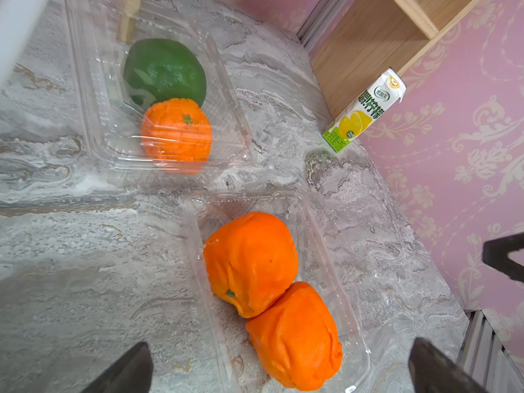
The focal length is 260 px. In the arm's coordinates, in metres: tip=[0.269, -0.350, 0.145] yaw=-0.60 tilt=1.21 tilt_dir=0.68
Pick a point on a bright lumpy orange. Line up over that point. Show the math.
Bright lumpy orange: pixel (294, 331)
Going straight down, the gripper lands at: (165, 382)
Error right in the image ~ 0.067 m
Error up in the image ~ 0.029 m
Image right, in the arm's axes = (cos(yaw), sin(yaw)) = (cos(-0.60), sin(-0.60)) = (0.825, -0.565)
Image up, in the arm's axes = (-sin(yaw), cos(yaw)) = (0.565, 0.825)
Move = error right * image right + error up * image up = 0.067 * (0.825, -0.565) + 0.029 * (0.565, 0.825) = (0.072, -0.014) m
New position = tip + move = (0.269, -0.350) + (0.072, -0.014) = (0.341, -0.364) m
Length of the move = sqrt(0.072**2 + (-0.014)**2) = 0.073 m
Already lined up (within 0.02 m)? 0.073 >= 0.02, so no
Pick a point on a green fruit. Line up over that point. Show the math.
Green fruit: pixel (164, 72)
Going straight down, the gripper lands at: (165, 382)
Error right in the image ~ -0.076 m
Error up in the image ~ 0.215 m
Image right, in the arm's axes = (cos(yaw), sin(yaw)) = (cos(-0.60), sin(-0.60)) = (0.825, -0.565)
Image up, in the arm's axes = (-sin(yaw), cos(yaw)) = (0.565, 0.825)
Move = error right * image right + error up * image up = -0.076 * (0.825, -0.565) + 0.215 * (0.565, 0.825) = (0.059, 0.220) m
New position = tip + move = (0.269, -0.350) + (0.059, 0.220) = (0.328, -0.130) m
Length of the move = sqrt(0.059**2 + 0.220**2) = 0.228 m
Already lined up (within 0.02 m)? 0.228 >= 0.02, so no
